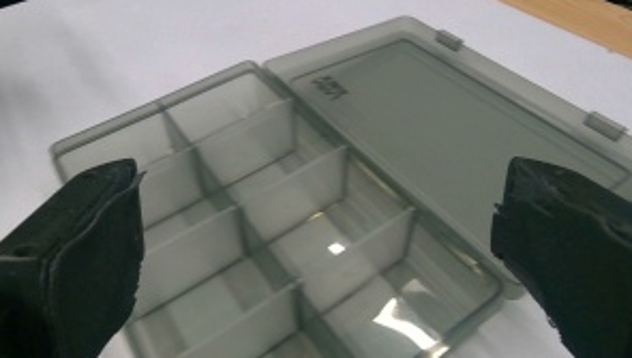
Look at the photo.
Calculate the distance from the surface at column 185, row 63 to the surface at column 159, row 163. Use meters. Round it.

Approximately 0.16 meters.

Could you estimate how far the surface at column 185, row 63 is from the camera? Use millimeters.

Approximately 361 millimeters.

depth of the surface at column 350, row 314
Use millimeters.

Approximately 220 millimeters.

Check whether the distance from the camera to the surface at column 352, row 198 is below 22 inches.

Yep.

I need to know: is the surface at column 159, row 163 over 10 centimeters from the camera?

Yep.

